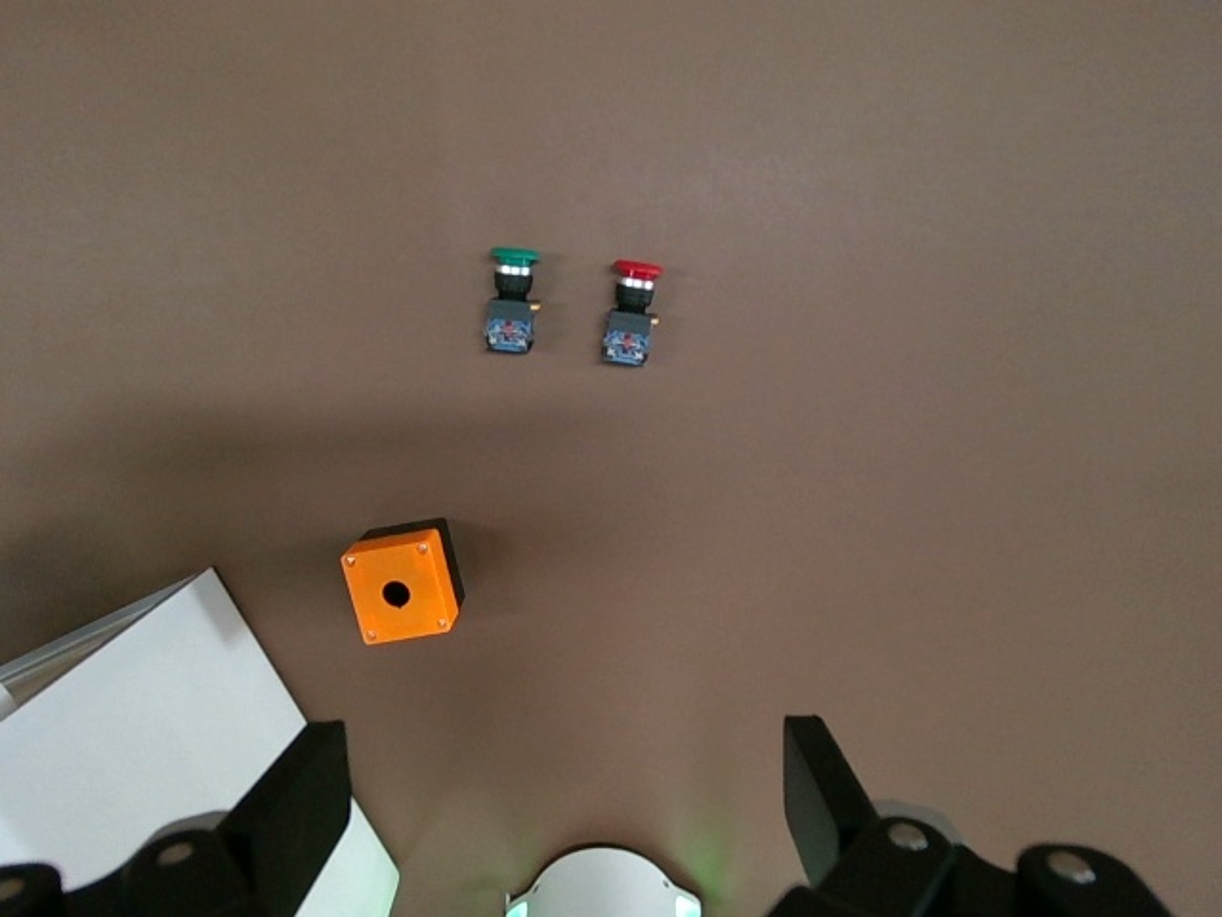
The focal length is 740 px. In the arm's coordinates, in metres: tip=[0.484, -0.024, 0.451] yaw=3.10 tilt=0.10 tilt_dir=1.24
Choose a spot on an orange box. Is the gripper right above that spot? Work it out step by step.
Orange box: pixel (401, 572)
Where the gripper would land: (612, 414)
Error right in the image ~ -0.165 m
Error up in the image ~ -0.114 m
Image right, in the arm's axes = (cos(yaw), sin(yaw)) = (cos(3.10), sin(3.10)) = (-0.999, 0.042)
Image up, in the arm's axes = (-sin(yaw), cos(yaw)) = (-0.042, -0.999)
Move = error right * image right + error up * image up = -0.165 * (-0.999, 0.042) + (-0.114) * (-0.042, -0.999) = (0.170, 0.107) m
Goal = tip + move = (0.484, -0.024) + (0.170, 0.107) = (0.654, 0.083) m
Length of the move = sqrt(0.170**2 + 0.107**2) = 0.201 m
Lined up (within 0.02 m)? 0.201 >= 0.02, so no
